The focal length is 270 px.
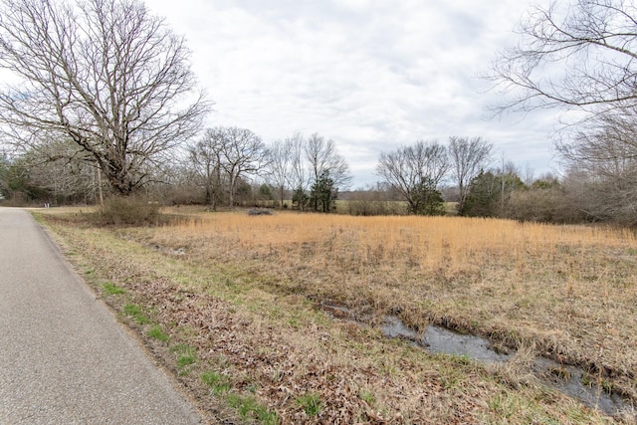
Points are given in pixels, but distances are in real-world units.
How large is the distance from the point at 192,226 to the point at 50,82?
10236 mm

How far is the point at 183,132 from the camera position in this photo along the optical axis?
57.6ft

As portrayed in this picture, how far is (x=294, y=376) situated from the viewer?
2.79m

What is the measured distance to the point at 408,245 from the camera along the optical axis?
1026 centimetres

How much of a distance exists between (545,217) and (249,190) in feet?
128

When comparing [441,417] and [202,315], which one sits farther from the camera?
[202,315]

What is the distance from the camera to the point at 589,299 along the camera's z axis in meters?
5.65

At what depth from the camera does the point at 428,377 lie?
10.7 ft

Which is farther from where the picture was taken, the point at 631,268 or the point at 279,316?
the point at 631,268

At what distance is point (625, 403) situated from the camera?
316 centimetres

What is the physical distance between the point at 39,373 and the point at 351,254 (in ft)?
25.4

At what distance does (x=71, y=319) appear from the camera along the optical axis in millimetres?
3686

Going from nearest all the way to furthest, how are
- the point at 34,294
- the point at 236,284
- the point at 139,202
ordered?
the point at 34,294 < the point at 236,284 < the point at 139,202

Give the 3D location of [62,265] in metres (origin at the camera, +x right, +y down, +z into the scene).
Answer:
(-5.95, 1.22, 6.36)

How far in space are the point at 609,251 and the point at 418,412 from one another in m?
11.2

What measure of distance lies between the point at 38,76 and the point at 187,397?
64.1 feet

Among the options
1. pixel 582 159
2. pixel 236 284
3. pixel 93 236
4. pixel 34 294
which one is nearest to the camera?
pixel 34 294

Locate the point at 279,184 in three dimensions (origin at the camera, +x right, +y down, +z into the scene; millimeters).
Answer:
(-7030, -4983, 48969)

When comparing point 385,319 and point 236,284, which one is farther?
point 236,284

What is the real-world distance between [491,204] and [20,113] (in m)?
39.8

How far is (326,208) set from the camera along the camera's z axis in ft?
136

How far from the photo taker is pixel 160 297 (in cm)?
474

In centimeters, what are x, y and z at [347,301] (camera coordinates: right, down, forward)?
(64, 193, 597)
